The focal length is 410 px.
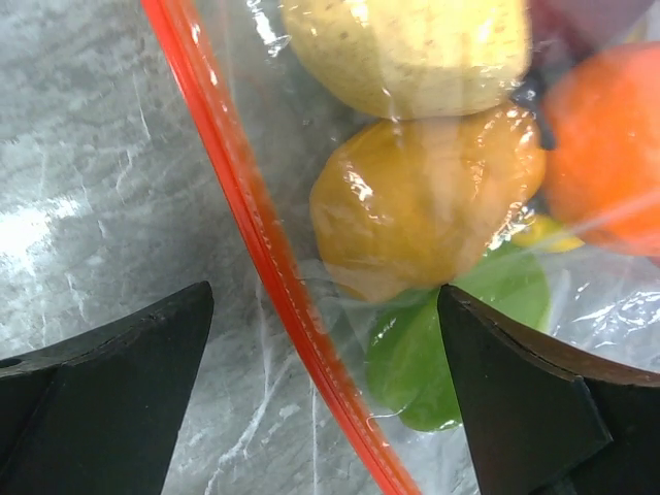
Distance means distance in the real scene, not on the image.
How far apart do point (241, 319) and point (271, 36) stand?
109 mm

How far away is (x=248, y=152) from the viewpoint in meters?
0.154

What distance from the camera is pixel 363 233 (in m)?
0.134

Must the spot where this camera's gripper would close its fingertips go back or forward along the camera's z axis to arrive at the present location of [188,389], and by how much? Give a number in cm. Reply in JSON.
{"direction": "back", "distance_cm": 2.2}

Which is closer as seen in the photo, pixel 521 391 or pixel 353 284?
pixel 521 391

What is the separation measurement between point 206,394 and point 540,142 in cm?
15.8

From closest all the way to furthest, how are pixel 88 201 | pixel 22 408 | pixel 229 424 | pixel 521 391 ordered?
pixel 22 408, pixel 521 391, pixel 88 201, pixel 229 424

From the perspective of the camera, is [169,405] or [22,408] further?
[169,405]

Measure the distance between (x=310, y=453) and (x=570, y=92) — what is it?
7.17 inches

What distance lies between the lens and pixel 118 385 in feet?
0.289

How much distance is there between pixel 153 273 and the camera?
0.486ft

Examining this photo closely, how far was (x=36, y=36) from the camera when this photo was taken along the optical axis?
0.126 metres

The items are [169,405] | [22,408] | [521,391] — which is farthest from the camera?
[169,405]

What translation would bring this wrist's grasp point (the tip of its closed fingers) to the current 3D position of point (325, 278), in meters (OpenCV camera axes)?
(0.000, -0.004, 0.021)

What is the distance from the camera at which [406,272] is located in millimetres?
139

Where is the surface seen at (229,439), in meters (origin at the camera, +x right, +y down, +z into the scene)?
(-0.045, 0.081, 0.168)

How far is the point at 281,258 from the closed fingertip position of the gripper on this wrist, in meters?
0.024

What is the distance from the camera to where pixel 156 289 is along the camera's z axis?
149 mm

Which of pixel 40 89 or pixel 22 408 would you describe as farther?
pixel 40 89

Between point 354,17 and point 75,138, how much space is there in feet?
0.322

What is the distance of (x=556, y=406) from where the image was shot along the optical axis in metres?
0.069

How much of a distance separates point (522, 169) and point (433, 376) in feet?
0.272

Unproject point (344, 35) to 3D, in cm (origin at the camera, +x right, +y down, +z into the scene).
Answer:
(0.2, -6.0, 11.6)

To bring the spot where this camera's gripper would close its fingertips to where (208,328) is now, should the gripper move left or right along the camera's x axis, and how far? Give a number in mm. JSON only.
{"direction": "left", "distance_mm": 42}

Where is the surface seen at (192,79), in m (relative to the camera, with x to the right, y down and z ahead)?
(-0.051, -0.058, 0.141)

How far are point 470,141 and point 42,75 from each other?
0.457ft

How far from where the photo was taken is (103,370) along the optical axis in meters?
0.083
